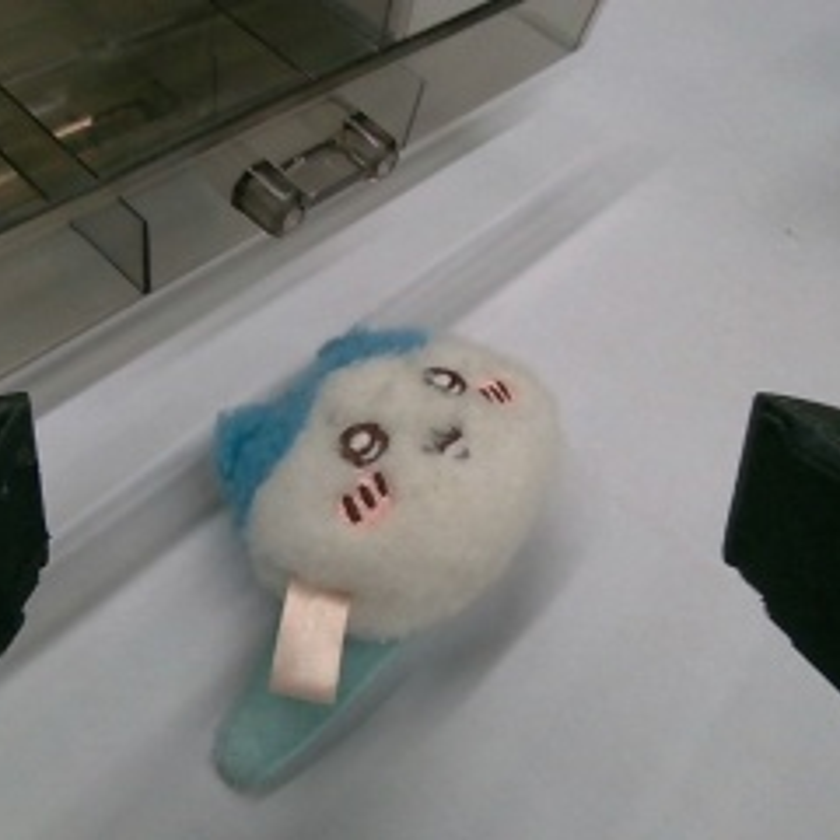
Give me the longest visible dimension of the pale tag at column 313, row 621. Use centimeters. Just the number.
1.6
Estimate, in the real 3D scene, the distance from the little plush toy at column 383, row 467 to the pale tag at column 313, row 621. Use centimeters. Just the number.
2.7
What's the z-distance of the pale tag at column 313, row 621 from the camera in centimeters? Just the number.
11.9
